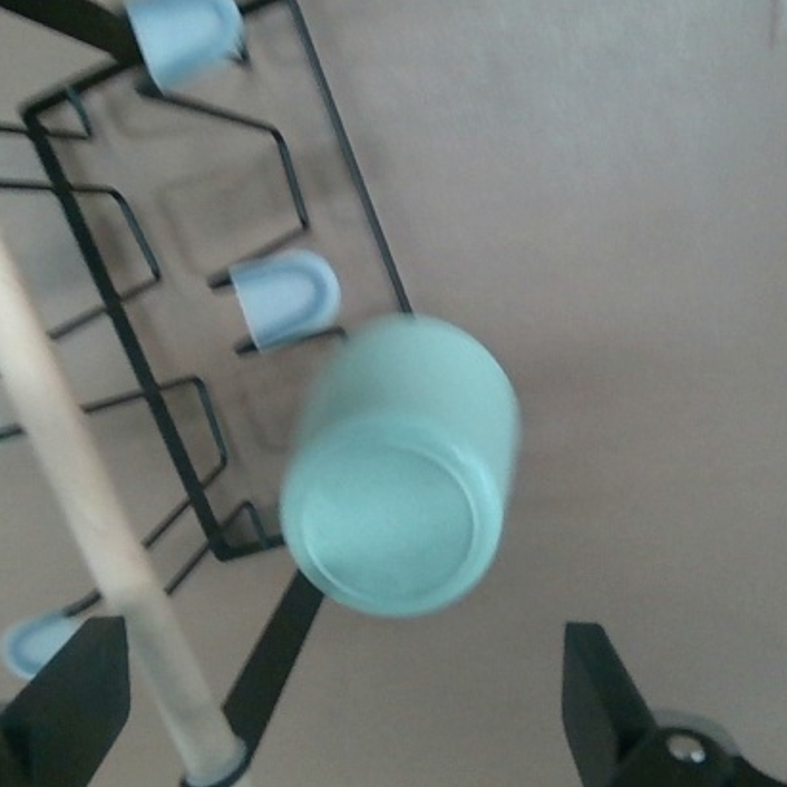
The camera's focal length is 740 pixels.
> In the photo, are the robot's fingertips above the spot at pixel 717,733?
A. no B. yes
B
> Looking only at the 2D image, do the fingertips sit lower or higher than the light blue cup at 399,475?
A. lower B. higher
A
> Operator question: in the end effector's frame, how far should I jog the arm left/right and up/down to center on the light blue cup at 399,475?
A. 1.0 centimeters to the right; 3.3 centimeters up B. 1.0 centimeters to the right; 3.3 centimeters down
A
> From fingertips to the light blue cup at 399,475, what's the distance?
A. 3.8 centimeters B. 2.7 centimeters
A
